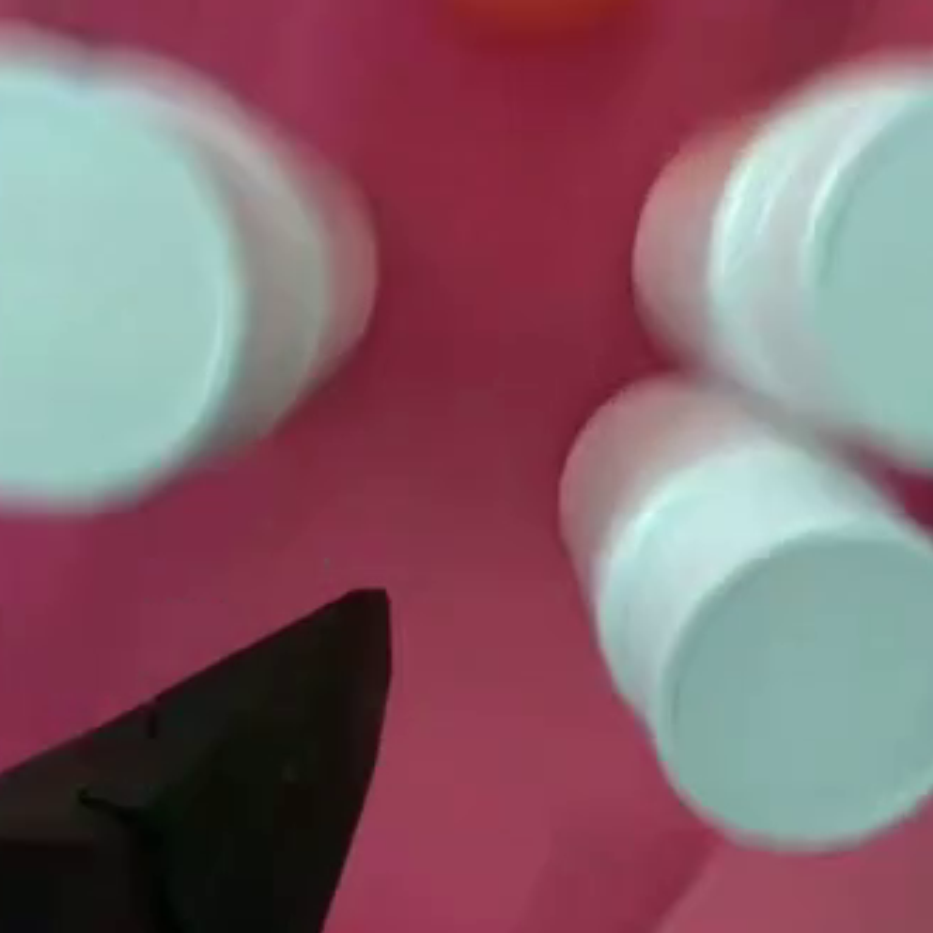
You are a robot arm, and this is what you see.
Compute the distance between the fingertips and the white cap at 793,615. 2.8 centimetres
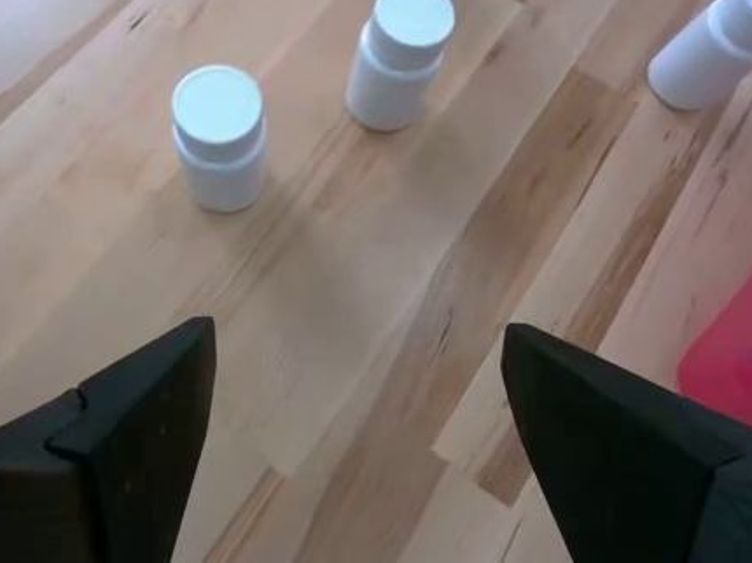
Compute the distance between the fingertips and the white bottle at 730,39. 28.6 centimetres
